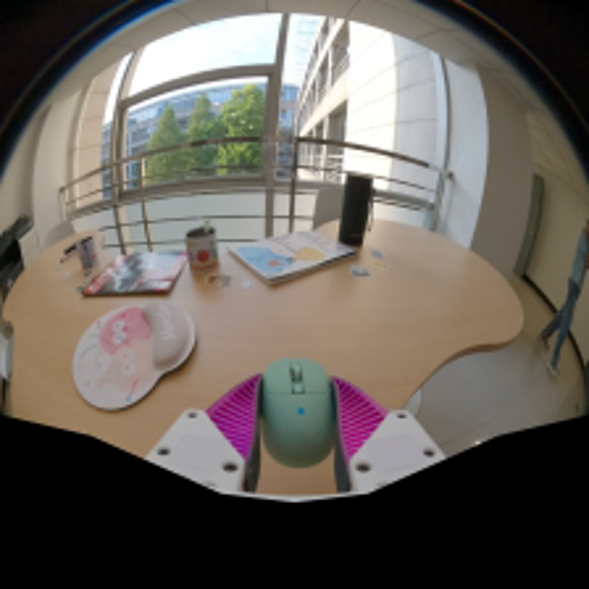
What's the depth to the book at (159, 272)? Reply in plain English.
That's 46.9 cm.
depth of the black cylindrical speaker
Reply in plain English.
Maybe 59.2 cm.
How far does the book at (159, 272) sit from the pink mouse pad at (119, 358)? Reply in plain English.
I get 26.1 cm.
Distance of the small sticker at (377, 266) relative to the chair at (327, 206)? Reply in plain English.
Approximately 87.0 cm.
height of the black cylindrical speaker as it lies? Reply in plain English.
It stands 19.0 cm high.
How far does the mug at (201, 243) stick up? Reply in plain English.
I'd say 8.7 cm.
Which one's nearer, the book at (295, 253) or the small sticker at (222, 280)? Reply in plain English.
The small sticker.
